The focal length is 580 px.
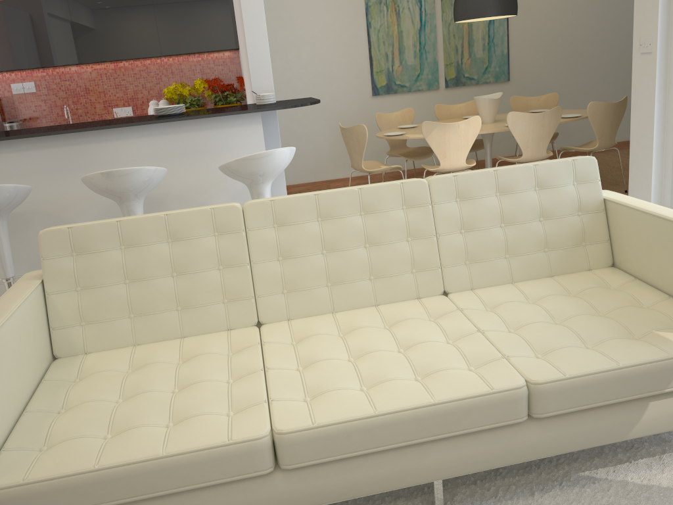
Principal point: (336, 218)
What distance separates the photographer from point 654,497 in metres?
1.84

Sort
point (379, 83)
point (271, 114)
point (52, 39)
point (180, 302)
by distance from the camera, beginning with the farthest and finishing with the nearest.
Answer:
1. point (379, 83)
2. point (52, 39)
3. point (271, 114)
4. point (180, 302)

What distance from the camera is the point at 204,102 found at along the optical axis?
243 inches

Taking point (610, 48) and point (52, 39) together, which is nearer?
point (52, 39)

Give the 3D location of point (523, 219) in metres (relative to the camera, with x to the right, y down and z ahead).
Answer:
(0.81, 0.01, 2.51)

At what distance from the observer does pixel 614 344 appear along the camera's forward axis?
1.94m

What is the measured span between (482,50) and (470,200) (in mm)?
5021

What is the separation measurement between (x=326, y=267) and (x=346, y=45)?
4837 millimetres

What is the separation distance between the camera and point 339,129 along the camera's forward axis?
690cm

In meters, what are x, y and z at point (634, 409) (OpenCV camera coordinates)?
(0.95, 0.61, 1.86)

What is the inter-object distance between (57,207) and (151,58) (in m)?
3.25

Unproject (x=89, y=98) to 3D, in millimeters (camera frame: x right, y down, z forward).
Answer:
(-2695, -1304, 6336)

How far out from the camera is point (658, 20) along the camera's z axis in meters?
3.96

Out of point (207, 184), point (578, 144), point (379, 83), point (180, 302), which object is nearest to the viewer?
point (180, 302)

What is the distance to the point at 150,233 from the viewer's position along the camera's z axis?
2.28 m

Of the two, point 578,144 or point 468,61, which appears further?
point 578,144

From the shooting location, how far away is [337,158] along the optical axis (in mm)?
6984

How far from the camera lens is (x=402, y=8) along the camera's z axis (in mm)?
6686

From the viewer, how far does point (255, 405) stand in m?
1.80

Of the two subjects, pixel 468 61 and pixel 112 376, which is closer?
pixel 112 376

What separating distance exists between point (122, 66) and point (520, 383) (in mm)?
5807

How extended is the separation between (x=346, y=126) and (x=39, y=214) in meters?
4.01

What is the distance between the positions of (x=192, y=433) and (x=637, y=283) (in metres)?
1.82
